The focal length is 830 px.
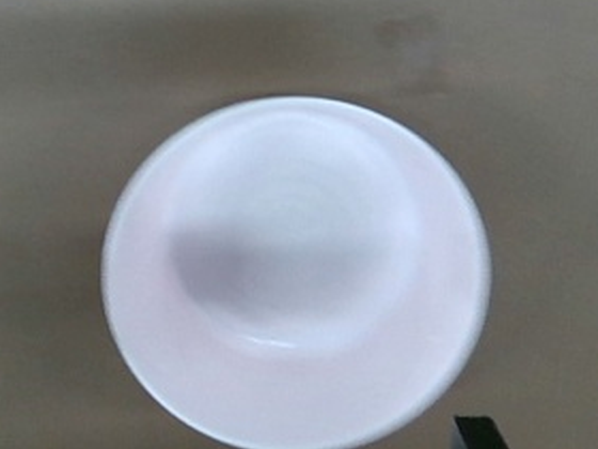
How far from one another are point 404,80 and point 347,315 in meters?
0.092

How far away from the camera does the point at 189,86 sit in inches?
11.39

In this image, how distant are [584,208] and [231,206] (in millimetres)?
131

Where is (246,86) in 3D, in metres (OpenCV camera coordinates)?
(-0.019, -0.049, 0.291)

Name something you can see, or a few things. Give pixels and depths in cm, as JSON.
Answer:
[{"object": "pink bowl", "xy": [295, 272], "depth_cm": 31.8}]

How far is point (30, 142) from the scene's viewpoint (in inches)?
11.50

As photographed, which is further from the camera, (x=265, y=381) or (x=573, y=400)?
(x=573, y=400)

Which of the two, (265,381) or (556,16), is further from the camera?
(265,381)

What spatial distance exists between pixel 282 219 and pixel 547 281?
10.4cm

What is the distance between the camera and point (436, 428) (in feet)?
1.140

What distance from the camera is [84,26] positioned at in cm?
27.8

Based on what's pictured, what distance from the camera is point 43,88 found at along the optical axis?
285 millimetres

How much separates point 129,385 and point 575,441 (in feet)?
0.593

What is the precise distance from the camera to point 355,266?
1.040ft

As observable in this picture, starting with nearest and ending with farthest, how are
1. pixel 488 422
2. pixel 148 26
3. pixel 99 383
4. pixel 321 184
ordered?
pixel 488 422 → pixel 148 26 → pixel 321 184 → pixel 99 383

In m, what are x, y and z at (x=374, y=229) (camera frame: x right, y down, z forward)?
(0.028, 0.001, 0.312)

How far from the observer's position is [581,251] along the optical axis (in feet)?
1.053

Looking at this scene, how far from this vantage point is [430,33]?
287 mm
